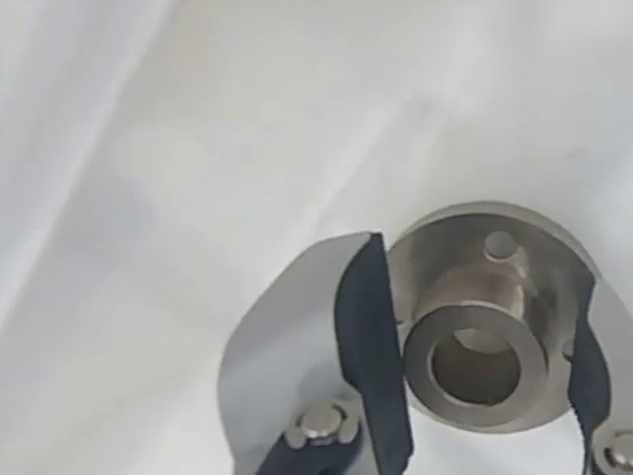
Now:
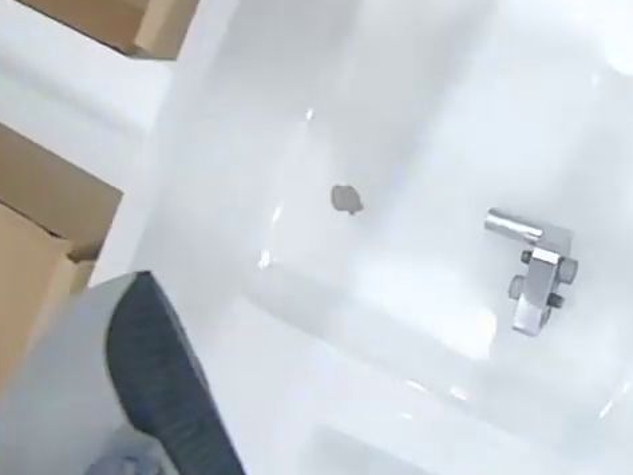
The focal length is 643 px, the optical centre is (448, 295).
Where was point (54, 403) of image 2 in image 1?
moved
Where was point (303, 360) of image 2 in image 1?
hidden
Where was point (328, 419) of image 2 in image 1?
out of view
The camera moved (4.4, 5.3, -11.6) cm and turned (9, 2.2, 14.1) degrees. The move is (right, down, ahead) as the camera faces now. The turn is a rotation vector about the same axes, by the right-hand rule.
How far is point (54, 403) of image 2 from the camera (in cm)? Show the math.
In image 1: it moved, so can't triangulate
Depth ≈ 8.8 cm
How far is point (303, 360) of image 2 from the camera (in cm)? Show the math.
In image 1: hidden, so can't triangulate
Depth ≈ 28.0 cm
